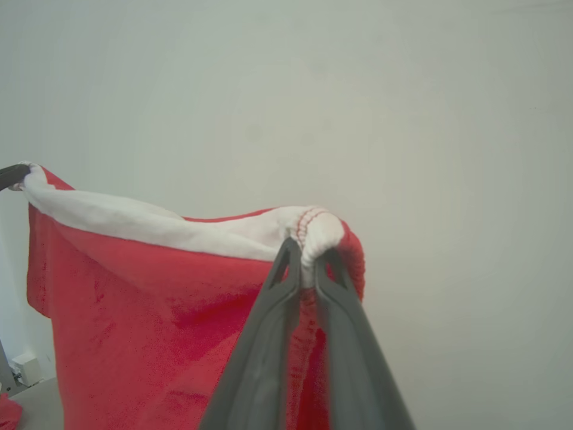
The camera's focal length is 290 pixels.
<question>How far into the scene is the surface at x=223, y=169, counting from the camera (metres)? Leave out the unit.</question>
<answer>0.520</answer>
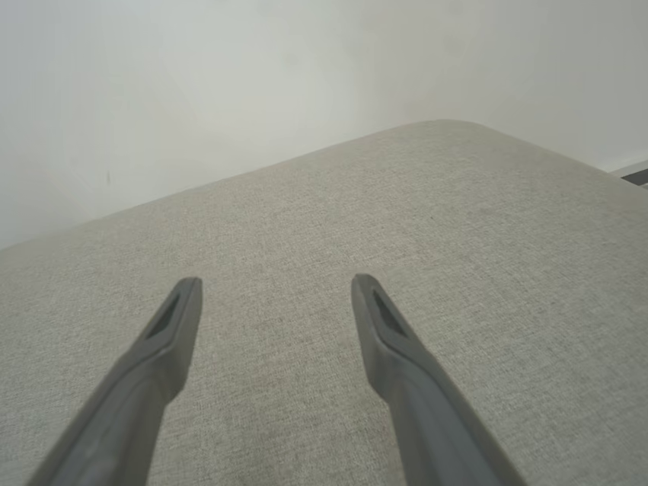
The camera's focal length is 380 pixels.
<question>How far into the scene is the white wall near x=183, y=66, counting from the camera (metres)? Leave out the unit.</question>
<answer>0.517</answer>
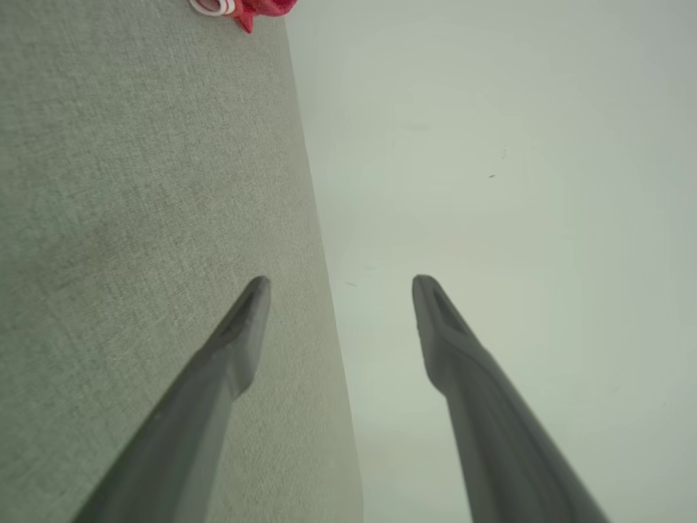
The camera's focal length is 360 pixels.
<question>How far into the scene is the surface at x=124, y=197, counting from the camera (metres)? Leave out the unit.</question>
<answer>0.139</answer>
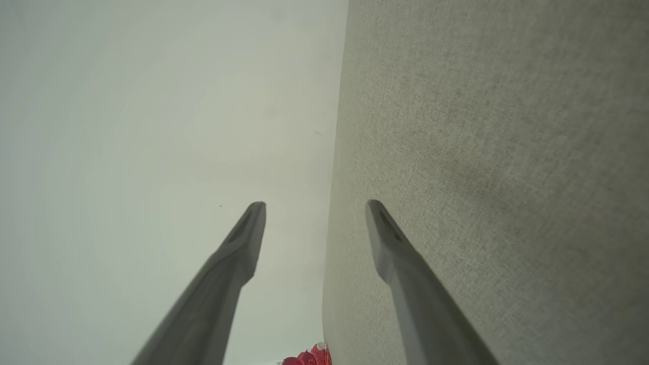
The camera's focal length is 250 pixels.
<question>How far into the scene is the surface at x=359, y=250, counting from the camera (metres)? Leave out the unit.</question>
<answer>0.292</answer>
